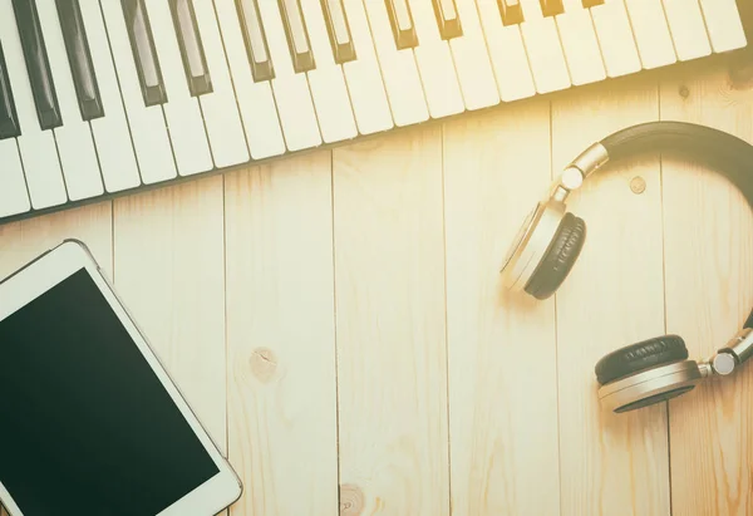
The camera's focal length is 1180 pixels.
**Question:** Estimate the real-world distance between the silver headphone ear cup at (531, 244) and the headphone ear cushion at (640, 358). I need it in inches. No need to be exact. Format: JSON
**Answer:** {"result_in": 4}

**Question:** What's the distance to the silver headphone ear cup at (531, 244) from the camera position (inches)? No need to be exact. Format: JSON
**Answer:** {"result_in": 30}

